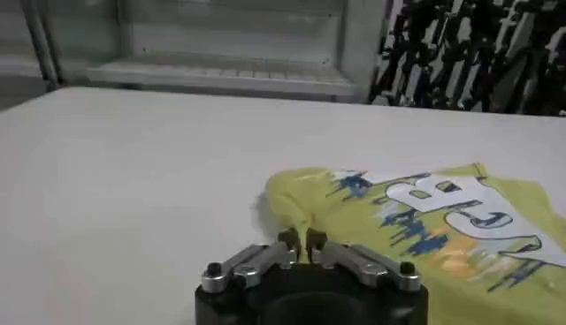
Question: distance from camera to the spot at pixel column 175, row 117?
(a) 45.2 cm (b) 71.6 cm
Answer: (a)

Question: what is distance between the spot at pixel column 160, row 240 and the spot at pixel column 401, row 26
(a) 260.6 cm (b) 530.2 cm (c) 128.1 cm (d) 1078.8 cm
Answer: (c)

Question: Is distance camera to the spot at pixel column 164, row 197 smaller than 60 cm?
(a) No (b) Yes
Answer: (b)

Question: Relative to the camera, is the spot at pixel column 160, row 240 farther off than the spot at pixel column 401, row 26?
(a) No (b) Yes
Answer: (a)

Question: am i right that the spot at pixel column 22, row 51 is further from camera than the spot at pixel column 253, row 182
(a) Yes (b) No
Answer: (a)

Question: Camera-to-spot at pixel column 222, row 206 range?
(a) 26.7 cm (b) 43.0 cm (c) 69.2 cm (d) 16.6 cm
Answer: (a)

